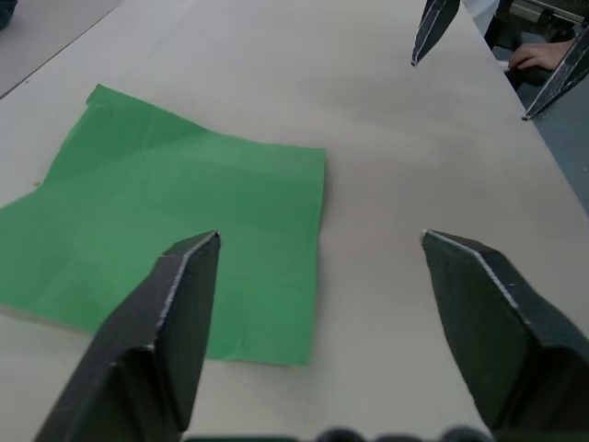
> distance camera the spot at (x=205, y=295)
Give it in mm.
It's roughly 81mm from the lens.
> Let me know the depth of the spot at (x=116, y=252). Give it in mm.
Its depth is about 183mm.
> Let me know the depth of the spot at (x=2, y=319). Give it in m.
The spot at (x=2, y=319) sits about 0.154m away.
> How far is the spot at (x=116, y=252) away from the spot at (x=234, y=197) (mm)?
About 71mm, straight-line.
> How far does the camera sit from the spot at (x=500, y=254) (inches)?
2.9in from the camera.
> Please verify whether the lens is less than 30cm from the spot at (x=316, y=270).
yes
